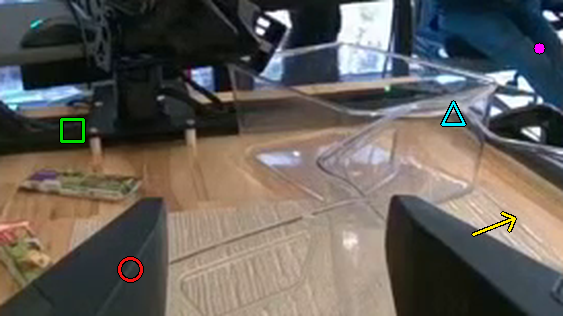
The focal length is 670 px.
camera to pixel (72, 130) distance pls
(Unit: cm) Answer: Approx. 73.2 centimeters.
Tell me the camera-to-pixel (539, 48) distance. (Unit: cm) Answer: Approx. 282.1 centimeters.
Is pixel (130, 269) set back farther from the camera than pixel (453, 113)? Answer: No.
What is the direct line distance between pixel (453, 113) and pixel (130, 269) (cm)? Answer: Approx. 47.7 centimeters.
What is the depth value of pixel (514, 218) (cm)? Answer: Approx. 56.2 centimeters.
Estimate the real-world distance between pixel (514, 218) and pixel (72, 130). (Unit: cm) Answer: Approx. 46.0 centimeters.
